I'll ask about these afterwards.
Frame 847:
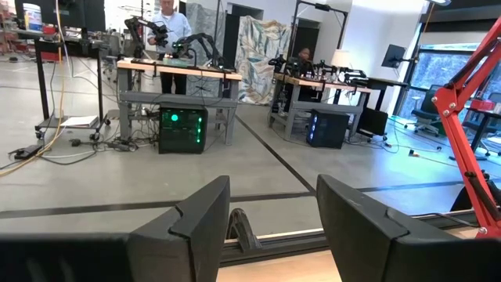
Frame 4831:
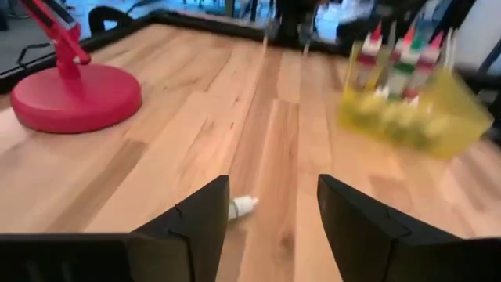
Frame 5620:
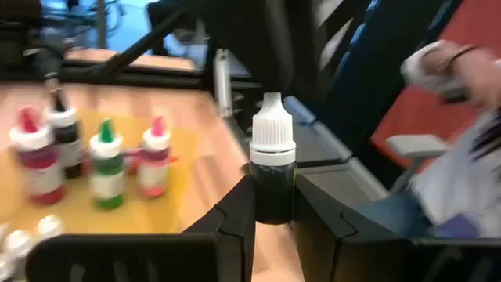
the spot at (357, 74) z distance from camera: 6.7 ft
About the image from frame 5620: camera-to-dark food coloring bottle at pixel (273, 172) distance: 0.3 ft
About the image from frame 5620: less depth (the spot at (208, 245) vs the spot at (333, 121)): the spot at (208, 245)
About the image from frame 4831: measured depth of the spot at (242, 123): 1.2 ft
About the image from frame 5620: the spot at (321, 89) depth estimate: 0.4 ft
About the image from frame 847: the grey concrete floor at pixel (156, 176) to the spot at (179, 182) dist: 0.7 ft
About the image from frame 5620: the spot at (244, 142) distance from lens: 1.7 ft
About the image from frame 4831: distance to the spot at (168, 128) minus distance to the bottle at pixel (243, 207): 0.3 ft
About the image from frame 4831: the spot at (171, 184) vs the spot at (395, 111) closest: the spot at (171, 184)
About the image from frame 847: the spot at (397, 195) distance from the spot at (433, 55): 10.5 ft
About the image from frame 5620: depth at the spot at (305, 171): 6.3 ft
